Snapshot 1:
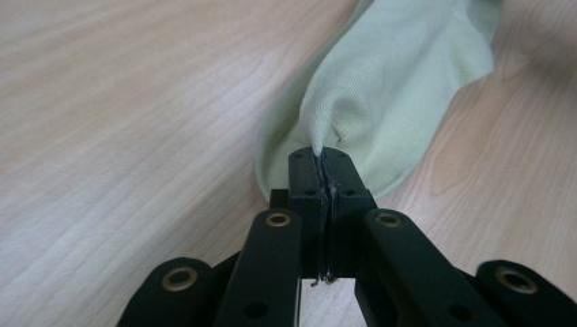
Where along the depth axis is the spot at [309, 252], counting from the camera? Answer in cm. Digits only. 8.2
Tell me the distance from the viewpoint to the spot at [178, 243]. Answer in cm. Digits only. 13.3
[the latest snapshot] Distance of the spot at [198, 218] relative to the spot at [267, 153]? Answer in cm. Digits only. 4.7
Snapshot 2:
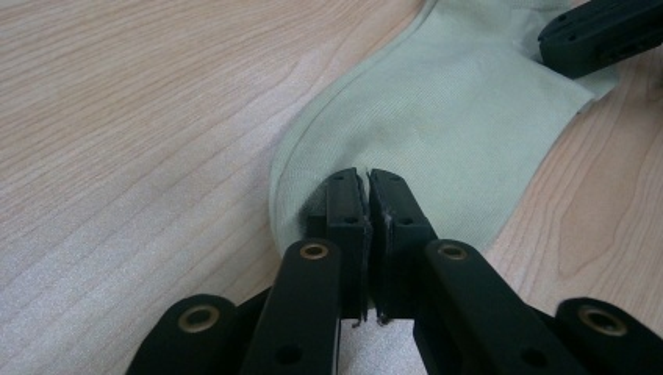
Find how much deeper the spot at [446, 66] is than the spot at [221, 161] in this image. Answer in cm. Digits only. 2.1
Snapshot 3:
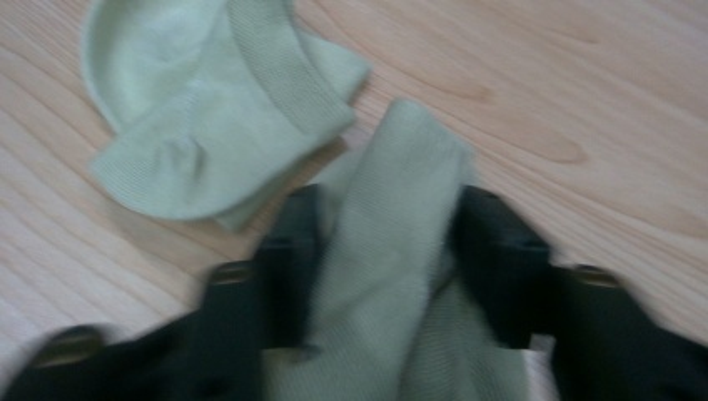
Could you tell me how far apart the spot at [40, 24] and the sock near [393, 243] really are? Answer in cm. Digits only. 15.4
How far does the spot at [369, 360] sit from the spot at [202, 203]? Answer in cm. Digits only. 5.8
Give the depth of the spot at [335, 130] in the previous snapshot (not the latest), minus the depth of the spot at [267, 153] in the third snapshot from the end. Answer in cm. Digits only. -4.8
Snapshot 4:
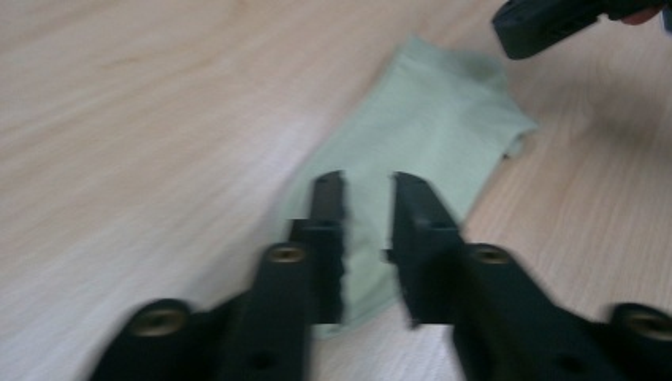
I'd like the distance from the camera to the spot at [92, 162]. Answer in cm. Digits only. 15.7
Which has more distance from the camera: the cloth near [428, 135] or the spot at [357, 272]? cloth near [428, 135]
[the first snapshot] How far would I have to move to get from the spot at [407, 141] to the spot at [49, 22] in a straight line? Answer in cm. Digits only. 20.9
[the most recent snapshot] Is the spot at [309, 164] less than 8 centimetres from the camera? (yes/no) no
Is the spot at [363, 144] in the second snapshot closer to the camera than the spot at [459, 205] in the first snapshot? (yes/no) yes
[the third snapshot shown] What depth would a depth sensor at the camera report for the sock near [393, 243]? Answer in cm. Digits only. 8.2
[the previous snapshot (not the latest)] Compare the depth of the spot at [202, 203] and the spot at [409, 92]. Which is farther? spot at [409, 92]
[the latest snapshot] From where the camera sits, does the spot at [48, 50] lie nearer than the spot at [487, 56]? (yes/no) yes
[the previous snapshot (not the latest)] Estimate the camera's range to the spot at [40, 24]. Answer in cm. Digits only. 13.4
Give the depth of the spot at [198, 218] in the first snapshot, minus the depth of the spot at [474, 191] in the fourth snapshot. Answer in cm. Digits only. -4.8
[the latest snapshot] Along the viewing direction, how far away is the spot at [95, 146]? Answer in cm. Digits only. 16.1
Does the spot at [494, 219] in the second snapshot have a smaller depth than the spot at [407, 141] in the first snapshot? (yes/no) yes
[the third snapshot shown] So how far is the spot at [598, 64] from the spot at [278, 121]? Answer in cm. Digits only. 14.1
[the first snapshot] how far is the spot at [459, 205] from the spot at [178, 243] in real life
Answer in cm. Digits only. 15.7
